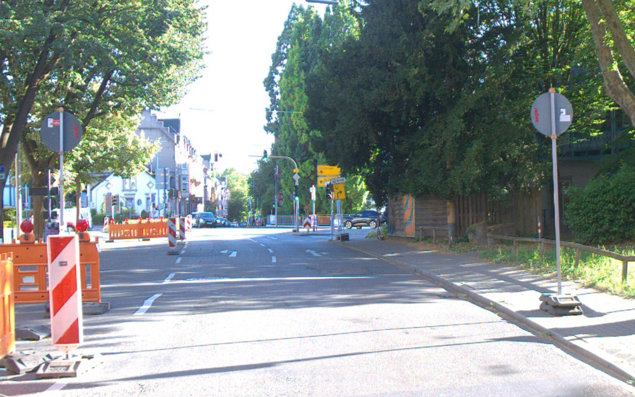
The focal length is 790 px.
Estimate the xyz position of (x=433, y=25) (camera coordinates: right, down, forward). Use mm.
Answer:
(3973, -5646, 26955)

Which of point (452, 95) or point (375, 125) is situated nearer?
point (452, 95)

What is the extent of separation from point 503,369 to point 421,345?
154 centimetres

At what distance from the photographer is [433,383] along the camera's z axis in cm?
667

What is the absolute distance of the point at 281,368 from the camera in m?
7.64

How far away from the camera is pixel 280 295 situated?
1413 centimetres

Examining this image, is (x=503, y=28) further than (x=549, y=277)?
Yes

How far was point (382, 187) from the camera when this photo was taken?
1528 inches

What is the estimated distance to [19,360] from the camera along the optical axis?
8.14 meters

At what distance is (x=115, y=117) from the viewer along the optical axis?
48.3 m

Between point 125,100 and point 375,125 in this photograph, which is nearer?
point 375,125

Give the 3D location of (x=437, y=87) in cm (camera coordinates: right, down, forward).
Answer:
(414, -367, 2718)

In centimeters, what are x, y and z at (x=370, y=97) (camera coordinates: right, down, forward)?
(185, -334, 2745)

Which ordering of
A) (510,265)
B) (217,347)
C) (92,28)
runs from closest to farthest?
(217,347) < (510,265) < (92,28)

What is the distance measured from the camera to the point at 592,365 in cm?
702

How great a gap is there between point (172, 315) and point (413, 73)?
16.9 m

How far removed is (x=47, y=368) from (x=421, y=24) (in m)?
24.3

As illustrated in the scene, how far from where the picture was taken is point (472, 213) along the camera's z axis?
3021cm

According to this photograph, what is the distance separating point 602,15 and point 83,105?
81.7 feet

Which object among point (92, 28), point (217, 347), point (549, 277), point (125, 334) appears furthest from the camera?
point (92, 28)

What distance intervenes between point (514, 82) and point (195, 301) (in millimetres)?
20083

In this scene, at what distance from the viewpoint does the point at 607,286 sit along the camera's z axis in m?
13.0

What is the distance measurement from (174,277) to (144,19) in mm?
13690
